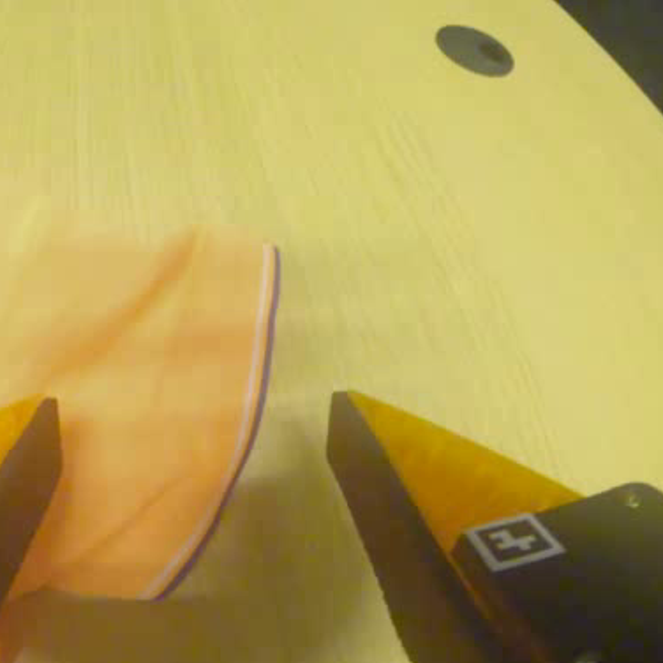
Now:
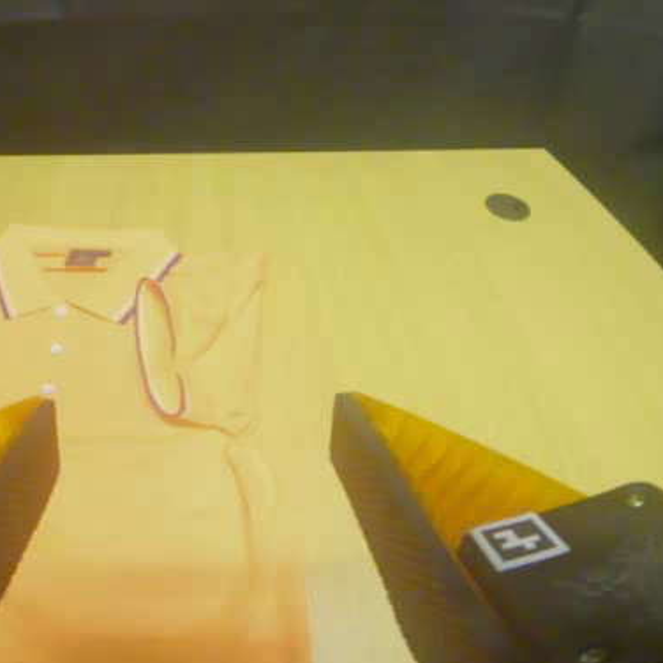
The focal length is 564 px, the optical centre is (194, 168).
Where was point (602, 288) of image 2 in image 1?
[650, 230]
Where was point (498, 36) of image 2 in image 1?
out of view
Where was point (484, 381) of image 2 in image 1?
hidden
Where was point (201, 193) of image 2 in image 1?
out of view
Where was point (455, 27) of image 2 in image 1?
out of view
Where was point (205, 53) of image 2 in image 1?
out of view
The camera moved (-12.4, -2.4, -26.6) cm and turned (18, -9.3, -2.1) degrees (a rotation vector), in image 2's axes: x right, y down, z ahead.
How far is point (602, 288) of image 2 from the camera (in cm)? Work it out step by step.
In image 1: (650, 230)
Lens distortion: too large to triangulate
Depth by eye ≈ 42.0 cm
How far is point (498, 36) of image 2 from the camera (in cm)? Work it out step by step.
In image 1: out of view, so can't triangulate
Depth by eye ≈ 62.1 cm
